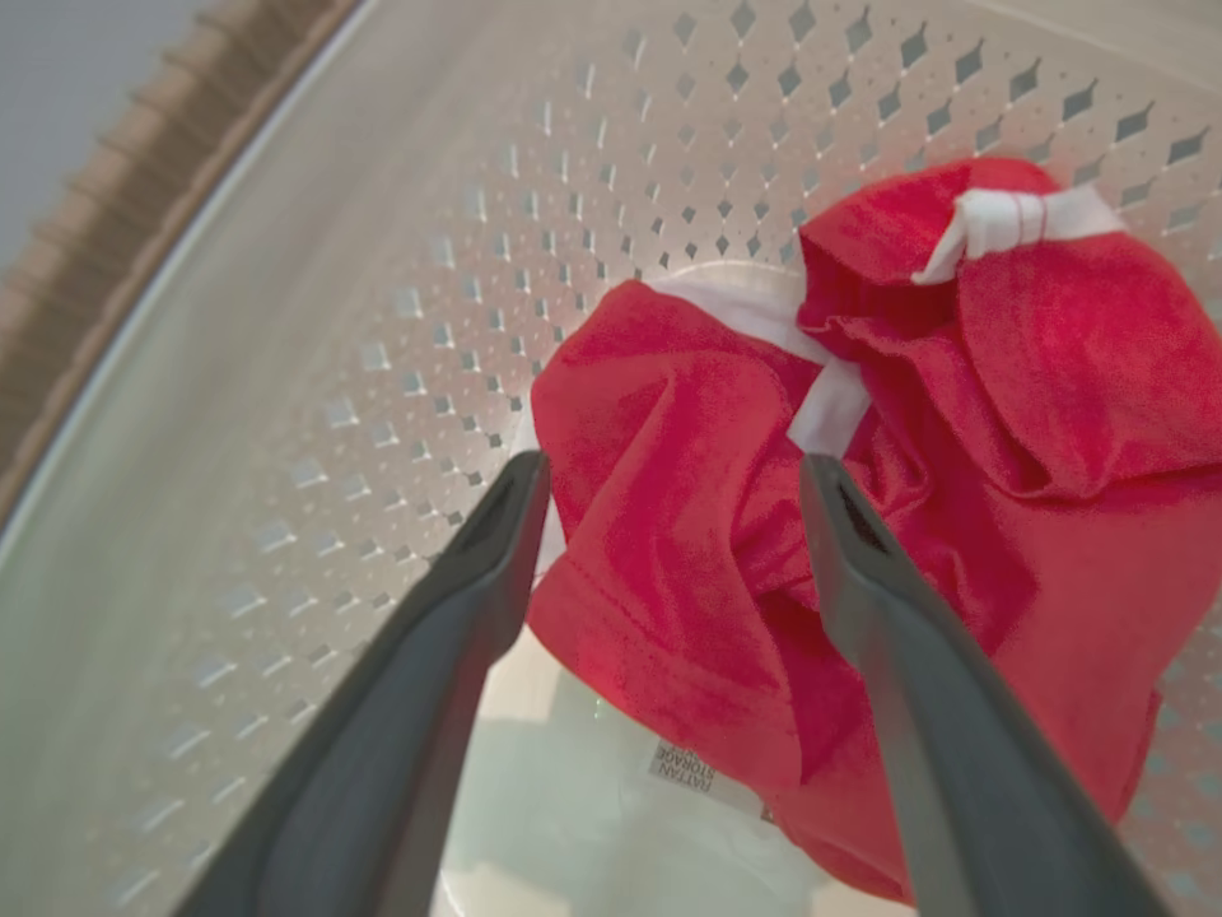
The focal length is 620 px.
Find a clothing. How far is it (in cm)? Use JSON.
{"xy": [988, 422], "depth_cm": 15.0}
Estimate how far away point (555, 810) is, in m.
0.19
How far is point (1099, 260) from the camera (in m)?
0.15
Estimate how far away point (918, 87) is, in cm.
14.4
